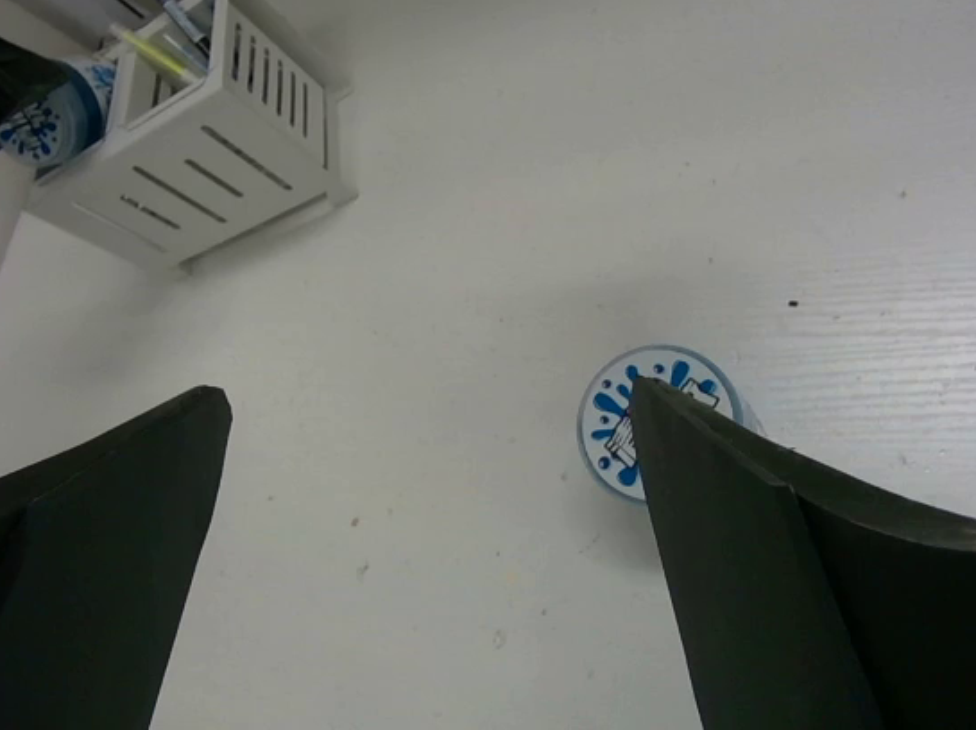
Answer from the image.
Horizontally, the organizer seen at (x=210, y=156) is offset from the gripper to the left.
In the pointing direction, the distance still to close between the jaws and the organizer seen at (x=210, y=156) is 11 inches.
